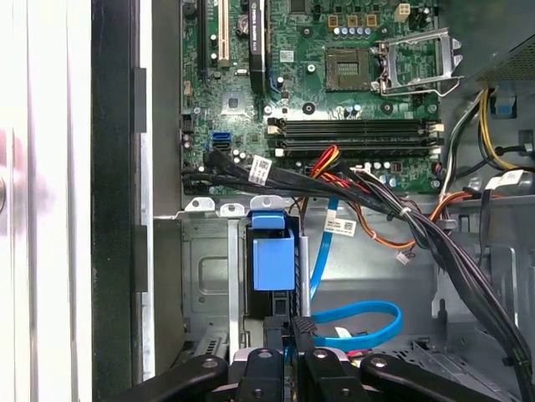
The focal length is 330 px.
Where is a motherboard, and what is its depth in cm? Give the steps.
Position in the image: (288, 79)
Edges: (181, 86), (439, 97)
Apparent size = sqrt((439 - 181)^2 + (97 - 86)^2) = 258 px
Physical size ≈ 24.3 cm
Depth = focal length * physical size / apparent size = 330 * 24.3 / 258 = 31.1 cm
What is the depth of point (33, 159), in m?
0.328
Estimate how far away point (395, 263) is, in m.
0.325
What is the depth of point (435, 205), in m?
0.314
